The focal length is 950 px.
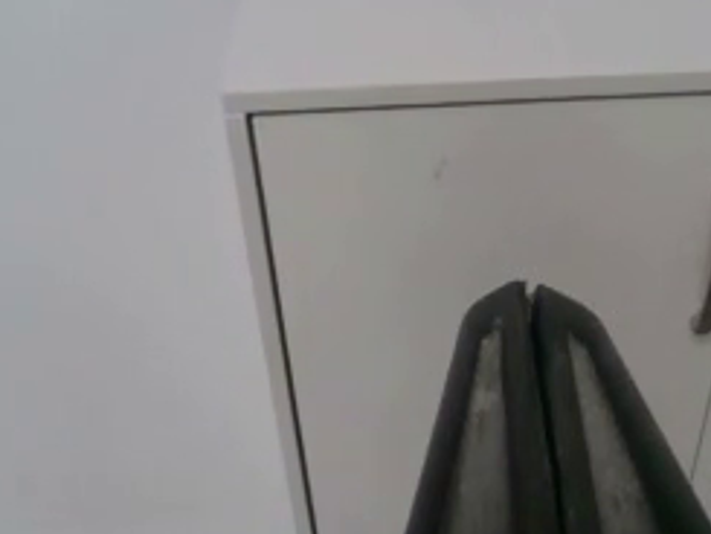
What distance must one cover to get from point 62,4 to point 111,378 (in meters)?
0.300

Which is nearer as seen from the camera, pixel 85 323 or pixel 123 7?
pixel 123 7

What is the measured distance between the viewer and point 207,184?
26.92 inches

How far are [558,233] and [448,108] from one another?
8.1cm

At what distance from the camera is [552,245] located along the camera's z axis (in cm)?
42.4

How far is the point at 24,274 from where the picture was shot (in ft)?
2.390

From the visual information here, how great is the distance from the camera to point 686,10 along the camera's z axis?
0.426 metres

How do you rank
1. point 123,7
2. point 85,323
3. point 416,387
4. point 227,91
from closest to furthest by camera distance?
point 227,91
point 416,387
point 123,7
point 85,323

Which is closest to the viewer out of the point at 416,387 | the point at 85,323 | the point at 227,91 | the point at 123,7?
the point at 227,91

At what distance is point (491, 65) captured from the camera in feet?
1.271

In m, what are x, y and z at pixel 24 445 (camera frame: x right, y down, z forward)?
(-0.277, 0.152, 0.830)

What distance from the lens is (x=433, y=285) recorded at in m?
0.434

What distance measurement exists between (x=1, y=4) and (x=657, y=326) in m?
0.434

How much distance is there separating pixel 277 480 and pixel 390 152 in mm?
531

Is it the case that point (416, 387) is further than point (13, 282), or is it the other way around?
point (13, 282)

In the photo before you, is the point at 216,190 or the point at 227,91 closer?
the point at 227,91

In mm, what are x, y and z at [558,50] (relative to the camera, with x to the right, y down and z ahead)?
(84, -88, 396)

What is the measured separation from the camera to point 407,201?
0.406m

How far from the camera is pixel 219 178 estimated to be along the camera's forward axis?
0.677 m

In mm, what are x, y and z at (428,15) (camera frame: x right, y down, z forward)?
(33, -110, 435)

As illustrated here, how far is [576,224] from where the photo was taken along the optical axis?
1.373ft

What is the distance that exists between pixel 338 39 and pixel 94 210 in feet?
1.100

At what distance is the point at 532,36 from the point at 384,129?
0.080 meters
